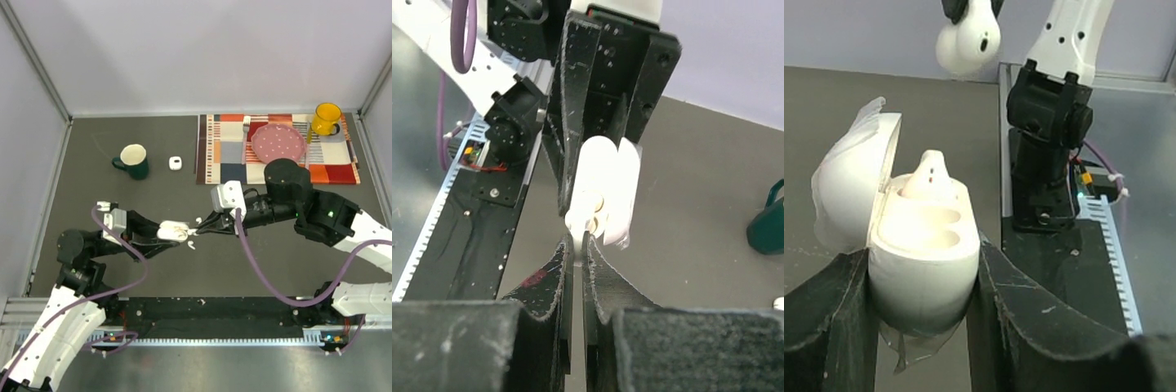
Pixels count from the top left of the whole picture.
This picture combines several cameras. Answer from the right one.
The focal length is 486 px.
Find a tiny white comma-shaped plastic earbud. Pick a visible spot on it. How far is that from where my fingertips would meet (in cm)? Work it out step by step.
Where the fingertips would meet: at (922, 239), depth: about 14.9 cm
Tiny white comma-shaped plastic earbud: at (966, 35), depth: about 13.9 cm
Ahead = object depth - fingertip depth = 13.9 - 14.9 = -1.0 cm
Right of the fingertips: about 1.3 cm
Down from the fingertips: about -6.0 cm
Total distance = sqrt(ahead^2 + right^2 + down^2) = sqrt((-1.0)^2 + 1.3^2 + (-6.0)^2) = 6.2 cm
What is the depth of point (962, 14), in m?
0.143
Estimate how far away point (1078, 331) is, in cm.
7.5
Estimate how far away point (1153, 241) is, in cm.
54.0
